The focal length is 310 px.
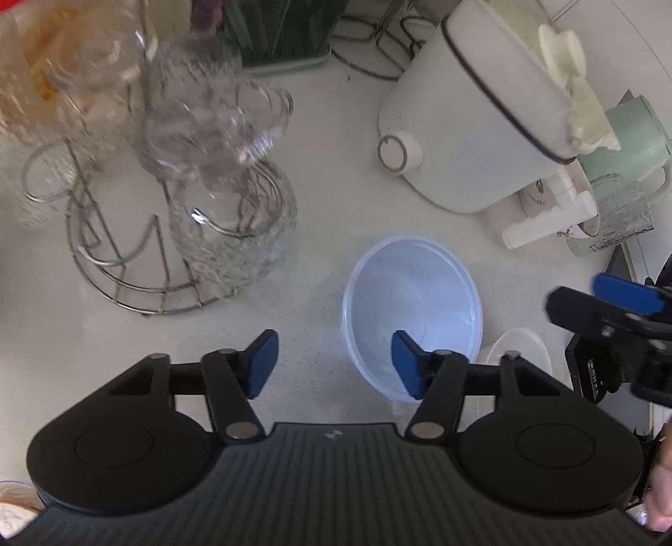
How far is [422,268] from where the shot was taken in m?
0.257

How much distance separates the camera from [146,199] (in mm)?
208

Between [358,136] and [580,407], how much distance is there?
0.982ft

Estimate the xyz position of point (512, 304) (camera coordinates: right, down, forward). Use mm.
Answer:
(201, 48, 322)

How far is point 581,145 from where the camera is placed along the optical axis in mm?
178

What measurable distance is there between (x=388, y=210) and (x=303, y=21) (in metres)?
0.207

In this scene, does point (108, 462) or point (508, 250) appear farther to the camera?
point (508, 250)

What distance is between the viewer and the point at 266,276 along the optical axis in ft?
0.758

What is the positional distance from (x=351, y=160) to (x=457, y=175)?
99 mm

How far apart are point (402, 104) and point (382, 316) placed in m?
0.191

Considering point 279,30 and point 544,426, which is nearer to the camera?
point 544,426

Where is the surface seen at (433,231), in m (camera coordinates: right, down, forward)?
(0.095, -0.031, 0.302)

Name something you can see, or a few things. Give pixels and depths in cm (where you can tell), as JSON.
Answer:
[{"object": "mint kettle", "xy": [630, 139]}, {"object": "translucent white plastic bowl", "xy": [414, 303], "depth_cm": 27.0}]

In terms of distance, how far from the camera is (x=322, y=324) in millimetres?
237

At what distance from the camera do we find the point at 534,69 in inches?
5.71

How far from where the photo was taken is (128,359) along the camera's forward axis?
17.6 cm

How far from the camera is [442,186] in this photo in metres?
0.282

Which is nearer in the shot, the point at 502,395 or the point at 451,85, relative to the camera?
the point at 502,395
